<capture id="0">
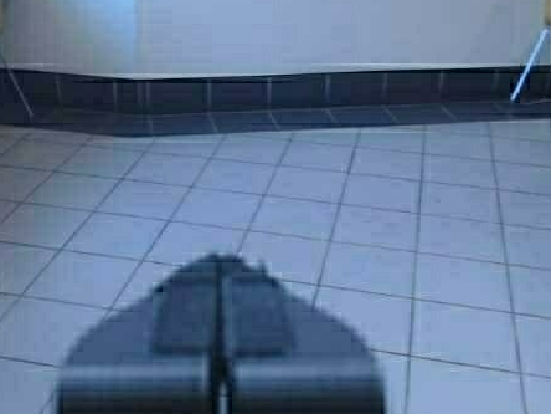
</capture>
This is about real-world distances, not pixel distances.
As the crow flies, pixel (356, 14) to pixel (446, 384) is 1.76 meters.
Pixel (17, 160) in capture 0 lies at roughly 2.92 meters from the camera.
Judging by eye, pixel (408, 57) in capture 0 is 3.35 meters from the camera.
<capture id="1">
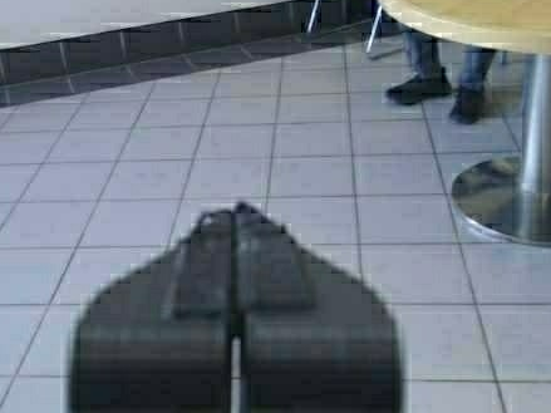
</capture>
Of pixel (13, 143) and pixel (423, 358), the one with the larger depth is pixel (13, 143).
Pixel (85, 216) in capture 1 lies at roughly 2.33 meters from the camera.
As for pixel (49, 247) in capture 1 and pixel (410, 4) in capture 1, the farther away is pixel (49, 247) in capture 1.
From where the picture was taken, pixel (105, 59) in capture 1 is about 3.23 meters away.
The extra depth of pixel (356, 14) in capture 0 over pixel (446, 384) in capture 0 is 1.33 meters.
